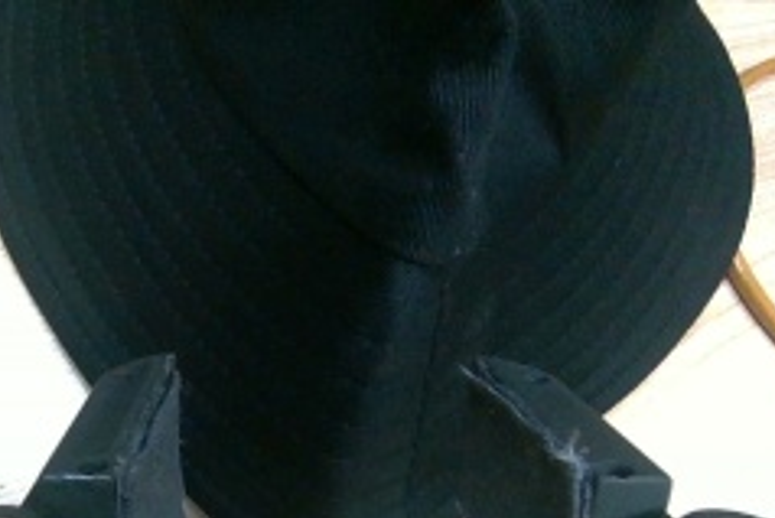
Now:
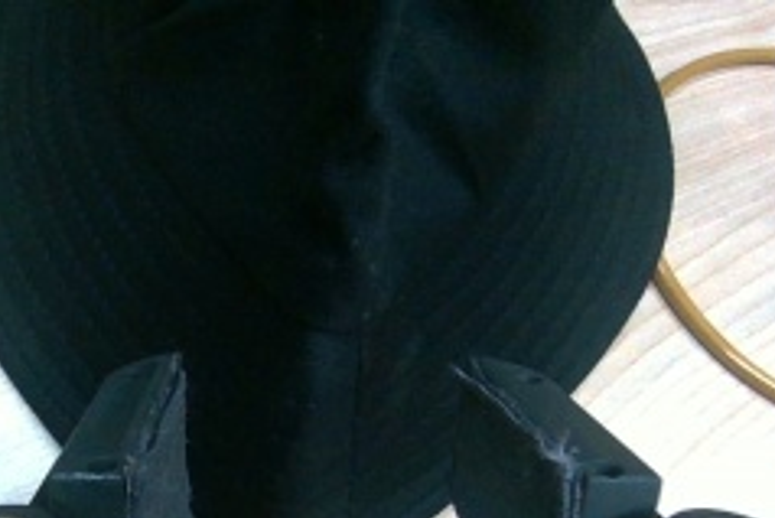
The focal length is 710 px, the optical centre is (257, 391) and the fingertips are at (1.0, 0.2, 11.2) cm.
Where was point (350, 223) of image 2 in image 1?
[457, 135]
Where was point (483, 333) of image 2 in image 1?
[555, 308]
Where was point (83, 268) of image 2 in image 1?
[134, 205]
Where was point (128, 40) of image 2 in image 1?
out of view
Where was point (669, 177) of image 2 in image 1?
[749, 169]
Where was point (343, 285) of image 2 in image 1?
[440, 209]
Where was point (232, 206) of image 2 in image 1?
[309, 135]
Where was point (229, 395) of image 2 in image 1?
[291, 340]
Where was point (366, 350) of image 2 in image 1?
[448, 295]
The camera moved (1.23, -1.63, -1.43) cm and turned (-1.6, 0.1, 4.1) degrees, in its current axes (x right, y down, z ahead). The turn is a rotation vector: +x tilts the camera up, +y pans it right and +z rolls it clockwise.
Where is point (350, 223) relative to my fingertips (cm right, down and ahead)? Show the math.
In image 1: (457, 135)
Lens distortion: small
With the camera's turn undone = (457, 135) rotated by (1.6, -0.1, -4.1) degrees = (438, 99)
Shift in y = 99 - 223 = -124 px
Pixels from centre = 99 - 391 = -292 px
Depth = (focal length × move down - pixels from centre × move ahead) / shift = (710 × (-1.63) - (-292) × (-1.43)) / (-124) = (-1157.3 - 417.56) / (-124) = -1574.86 / (-124) = 12.7 cm
Right of the camera = (x - centre x) × depth / focal length = (350 - 257) × 12.7 / 710 = 1.7 cm
Down from the camera = (y - centre y) × depth / focal length = (223 - 391) × 12.7 / 710 = -3.0 cm
From the fingertips = (right, down, depth) - fingertips = (1.7, -3.0, 12.7) - (1.0, 0.2, 11.2) = (0.7, -3.2, 1.5) cm
Would closing now pinch that exact spot? no
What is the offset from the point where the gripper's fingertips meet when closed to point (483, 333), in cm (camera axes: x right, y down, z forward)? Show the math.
In image 1: (555, 308)
Lens distortion: small
With the camera's turn undone = (555, 308) rotated by (1.6, -0.1, -4.1) degrees = (547, 267)
Shift in y = 267 - 333 = -66 px
Pixels from centre = 267 - 391 = -124 px
Depth = (focal length × move down - pixels from centre × move ahead) / shift = (710 × (-1.63) - (-124) × (-1.43)) / (-66) = (-1157.3 - 177.32) / (-66) = -1334.62 / (-66) = 20.2 cm
Right of the camera = (x - centre x) × depth / focal length = (483 - 257) × 20.2 / 710 = 6.4 cm
Down from the camera = (y - centre y) × depth / focal length = (333 - 391) × 20.2 / 710 = -1.7 cm
From the fingertips = (right, down, depth) - fingertips = (6.4, -1.7, 20.2) - (1.0, 0.2, 11.2) = (5.4, -1.9, 9.0) cm
Would closing now pinch that exact spot? no
